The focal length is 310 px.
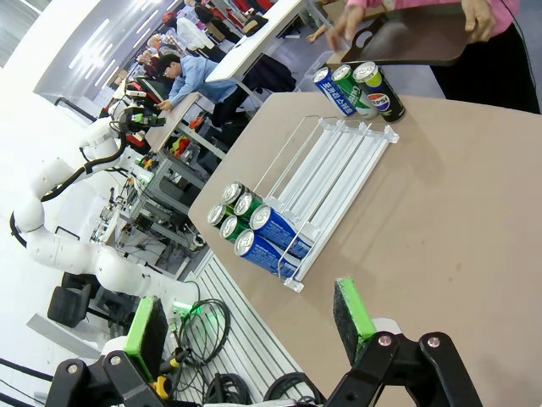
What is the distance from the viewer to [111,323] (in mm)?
3230

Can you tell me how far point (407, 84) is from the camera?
1.968m

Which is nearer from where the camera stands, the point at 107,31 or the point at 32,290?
the point at 32,290

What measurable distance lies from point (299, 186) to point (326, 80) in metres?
0.263

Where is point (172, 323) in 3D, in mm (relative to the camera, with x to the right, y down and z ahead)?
(-353, 400, 1009)

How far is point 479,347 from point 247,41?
2333 mm

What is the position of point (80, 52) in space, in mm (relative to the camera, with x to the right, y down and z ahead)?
(-2797, -2329, 3472)

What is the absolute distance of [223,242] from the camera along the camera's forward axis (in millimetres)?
875

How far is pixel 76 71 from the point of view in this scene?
3566 mm

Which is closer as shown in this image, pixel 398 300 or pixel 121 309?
pixel 398 300

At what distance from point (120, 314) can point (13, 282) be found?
1.336 meters

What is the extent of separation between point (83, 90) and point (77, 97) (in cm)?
16.0

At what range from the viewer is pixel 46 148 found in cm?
299.3

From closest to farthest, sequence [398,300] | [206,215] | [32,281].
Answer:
[398,300] → [206,215] → [32,281]

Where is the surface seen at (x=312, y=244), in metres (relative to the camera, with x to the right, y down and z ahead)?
(0.080, 0.066, 0.600)

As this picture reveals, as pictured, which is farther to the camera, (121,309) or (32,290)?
(121,309)

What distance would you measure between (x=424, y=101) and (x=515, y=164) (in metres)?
0.270

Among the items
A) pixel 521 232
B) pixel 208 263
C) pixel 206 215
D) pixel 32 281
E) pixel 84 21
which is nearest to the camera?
pixel 521 232

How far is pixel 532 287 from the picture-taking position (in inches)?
11.37

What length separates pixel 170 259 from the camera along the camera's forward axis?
3.236m

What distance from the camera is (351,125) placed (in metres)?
0.731

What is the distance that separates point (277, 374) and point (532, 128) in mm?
762

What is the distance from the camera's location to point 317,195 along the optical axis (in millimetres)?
677
